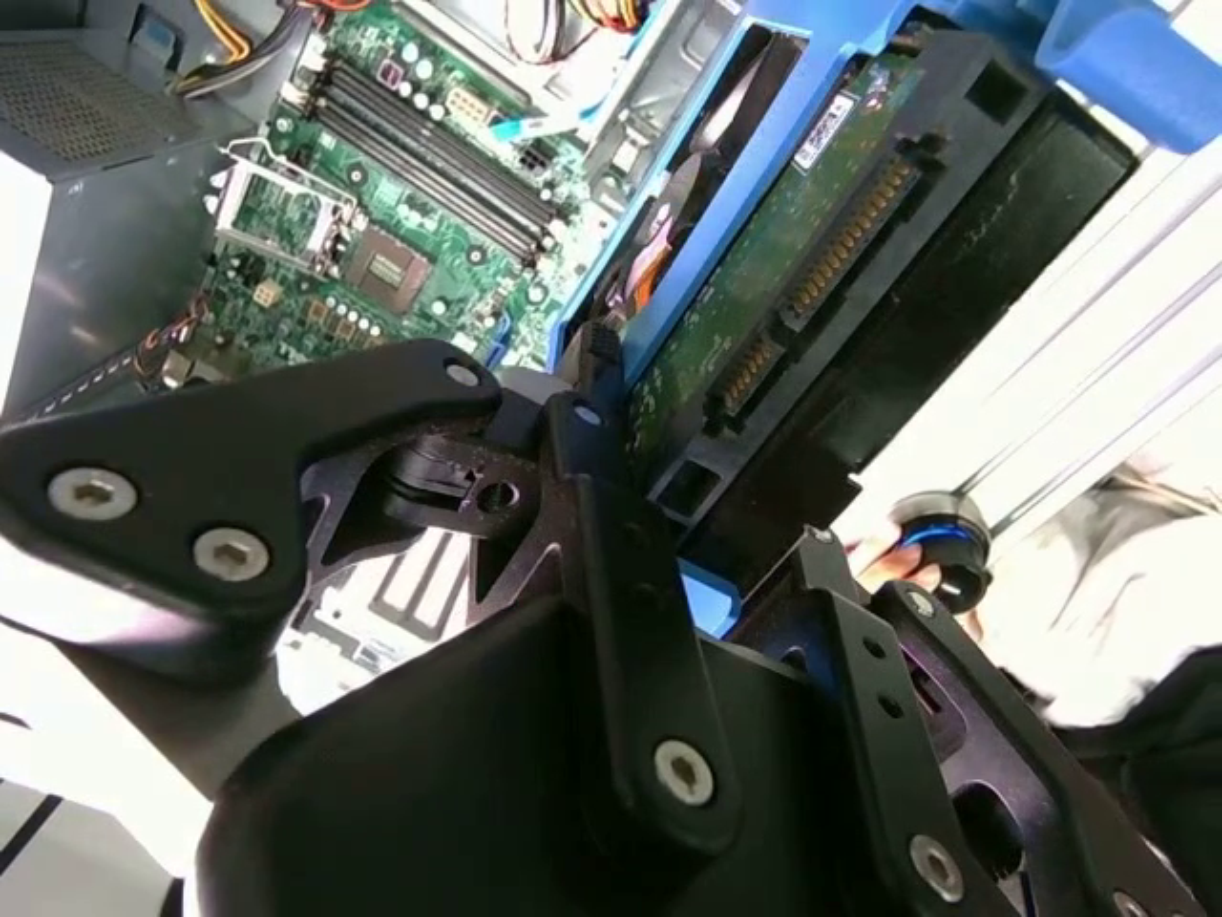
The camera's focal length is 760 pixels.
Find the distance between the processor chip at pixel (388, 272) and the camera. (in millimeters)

about 427 millimeters

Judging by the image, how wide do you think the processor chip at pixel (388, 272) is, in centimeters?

about 4 centimeters

